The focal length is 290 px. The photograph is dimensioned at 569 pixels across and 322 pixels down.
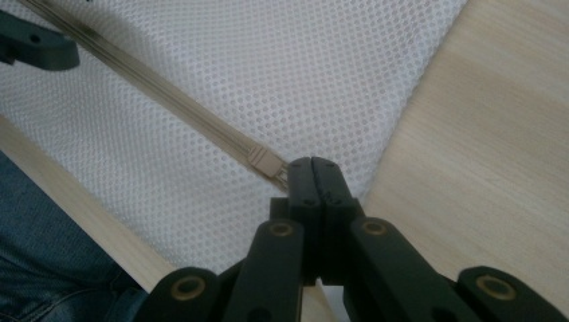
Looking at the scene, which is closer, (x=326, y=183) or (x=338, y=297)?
(x=326, y=183)

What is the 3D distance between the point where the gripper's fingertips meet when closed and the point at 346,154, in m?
0.031

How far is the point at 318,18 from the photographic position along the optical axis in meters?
0.157

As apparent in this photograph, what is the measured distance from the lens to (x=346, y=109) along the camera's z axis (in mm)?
145

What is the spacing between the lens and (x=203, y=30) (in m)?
0.169

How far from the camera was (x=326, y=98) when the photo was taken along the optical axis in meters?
0.148

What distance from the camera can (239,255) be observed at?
13.9 centimetres

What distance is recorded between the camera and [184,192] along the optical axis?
0.152 metres

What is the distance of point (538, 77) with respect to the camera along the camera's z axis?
134 millimetres

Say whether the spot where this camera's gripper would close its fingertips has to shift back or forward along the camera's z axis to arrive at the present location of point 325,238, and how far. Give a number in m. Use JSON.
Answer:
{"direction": "back", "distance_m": 0.040}

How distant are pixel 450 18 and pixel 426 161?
0.071 meters

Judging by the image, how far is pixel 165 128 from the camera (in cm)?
15.8

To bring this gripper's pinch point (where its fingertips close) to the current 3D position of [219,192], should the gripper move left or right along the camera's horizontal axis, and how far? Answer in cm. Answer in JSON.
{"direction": "left", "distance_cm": 4.1}

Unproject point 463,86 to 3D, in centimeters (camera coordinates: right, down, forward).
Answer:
(8.7, -3.6, 14.0)

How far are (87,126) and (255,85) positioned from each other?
10.4 centimetres

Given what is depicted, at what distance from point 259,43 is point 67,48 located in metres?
0.089

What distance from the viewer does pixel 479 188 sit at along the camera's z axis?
0.132 meters

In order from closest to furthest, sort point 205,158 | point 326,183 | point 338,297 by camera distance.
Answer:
point 326,183, point 338,297, point 205,158

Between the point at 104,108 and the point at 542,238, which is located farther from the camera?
the point at 104,108

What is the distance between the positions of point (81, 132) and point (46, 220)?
0.398ft

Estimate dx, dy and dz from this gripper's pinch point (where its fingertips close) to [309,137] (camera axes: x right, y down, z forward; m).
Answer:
(0.004, -0.018, 0.031)

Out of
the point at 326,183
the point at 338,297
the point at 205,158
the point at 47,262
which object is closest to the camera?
the point at 326,183

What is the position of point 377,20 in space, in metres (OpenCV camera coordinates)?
(0.048, -0.072, 0.150)

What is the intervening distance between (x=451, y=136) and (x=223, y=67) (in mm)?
122

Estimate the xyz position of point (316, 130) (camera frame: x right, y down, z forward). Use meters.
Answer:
(0.016, -0.015, 0.144)

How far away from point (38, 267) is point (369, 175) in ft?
0.899

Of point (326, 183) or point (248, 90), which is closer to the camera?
point (326, 183)
